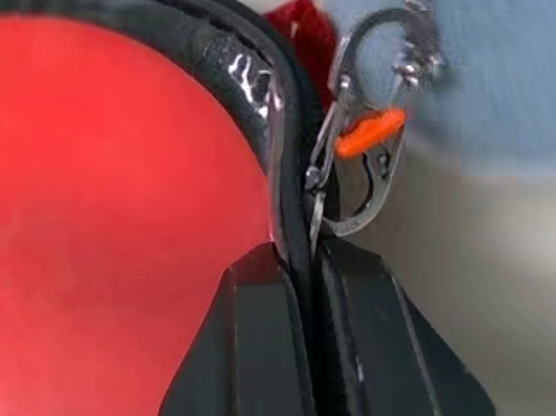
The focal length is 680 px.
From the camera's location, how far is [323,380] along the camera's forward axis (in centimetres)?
7.4

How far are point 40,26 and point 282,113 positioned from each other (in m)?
0.07

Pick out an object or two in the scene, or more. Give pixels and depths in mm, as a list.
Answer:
- silver clip (380, 189): 101 mm

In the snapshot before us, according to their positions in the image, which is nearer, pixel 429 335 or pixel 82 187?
pixel 429 335

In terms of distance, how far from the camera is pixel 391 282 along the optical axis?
0.253 ft

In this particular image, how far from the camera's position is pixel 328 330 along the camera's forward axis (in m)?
0.07

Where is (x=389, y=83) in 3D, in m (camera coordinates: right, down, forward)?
(0.018, -0.020, 0.110)

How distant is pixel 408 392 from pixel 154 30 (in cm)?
8.7

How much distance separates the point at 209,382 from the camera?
67mm

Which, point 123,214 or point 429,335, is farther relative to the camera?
point 123,214

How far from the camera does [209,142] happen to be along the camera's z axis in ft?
0.38

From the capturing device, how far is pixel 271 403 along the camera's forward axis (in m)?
0.06

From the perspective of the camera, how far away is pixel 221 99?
0.383 ft

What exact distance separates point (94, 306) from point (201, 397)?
58 mm

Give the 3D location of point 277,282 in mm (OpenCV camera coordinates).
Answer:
(0, 8, 77)

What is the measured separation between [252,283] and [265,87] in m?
0.04

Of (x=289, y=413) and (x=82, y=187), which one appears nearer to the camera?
(x=289, y=413)

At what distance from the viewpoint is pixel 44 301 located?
0.397ft
